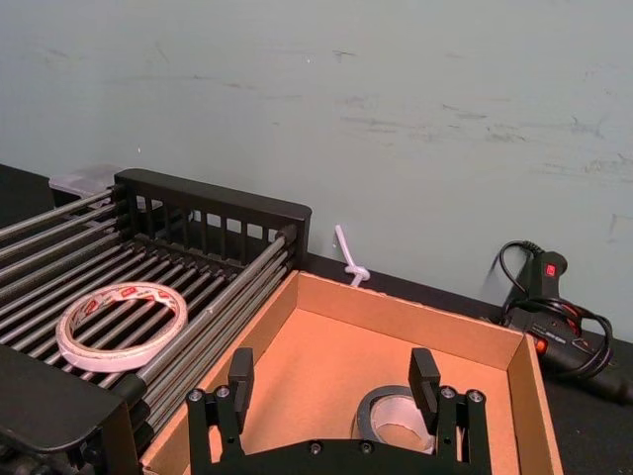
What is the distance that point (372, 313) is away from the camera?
0.343 meters

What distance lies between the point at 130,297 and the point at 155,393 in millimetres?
160

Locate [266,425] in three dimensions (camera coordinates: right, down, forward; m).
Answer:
(-0.034, 0.120, 0.256)

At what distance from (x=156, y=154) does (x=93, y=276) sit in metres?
0.203

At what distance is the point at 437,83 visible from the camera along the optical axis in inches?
13.79

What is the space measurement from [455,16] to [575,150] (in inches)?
6.06

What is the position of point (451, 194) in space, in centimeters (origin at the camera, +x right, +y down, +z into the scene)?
(13.2, -4.8, 38.6)

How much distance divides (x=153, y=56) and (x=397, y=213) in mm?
334

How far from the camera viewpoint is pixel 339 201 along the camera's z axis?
1.421ft

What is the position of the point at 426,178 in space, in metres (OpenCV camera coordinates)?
(0.108, -0.064, 0.388)

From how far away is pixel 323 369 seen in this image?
1.000 feet

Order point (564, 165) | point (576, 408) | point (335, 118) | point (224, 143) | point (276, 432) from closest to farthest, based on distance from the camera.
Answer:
point (276, 432) → point (576, 408) → point (564, 165) → point (335, 118) → point (224, 143)

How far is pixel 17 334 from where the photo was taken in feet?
0.945

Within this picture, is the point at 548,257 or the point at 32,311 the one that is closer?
the point at 32,311

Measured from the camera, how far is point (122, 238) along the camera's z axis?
413 mm

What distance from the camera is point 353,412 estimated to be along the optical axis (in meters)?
0.271

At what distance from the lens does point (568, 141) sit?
1.086ft

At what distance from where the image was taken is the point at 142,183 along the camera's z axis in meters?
0.388

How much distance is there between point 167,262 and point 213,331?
7.37 inches

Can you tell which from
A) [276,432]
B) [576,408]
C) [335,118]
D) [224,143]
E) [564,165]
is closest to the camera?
[276,432]

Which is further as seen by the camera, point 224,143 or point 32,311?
point 224,143

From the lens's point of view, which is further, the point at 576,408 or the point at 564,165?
the point at 564,165

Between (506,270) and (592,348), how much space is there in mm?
101
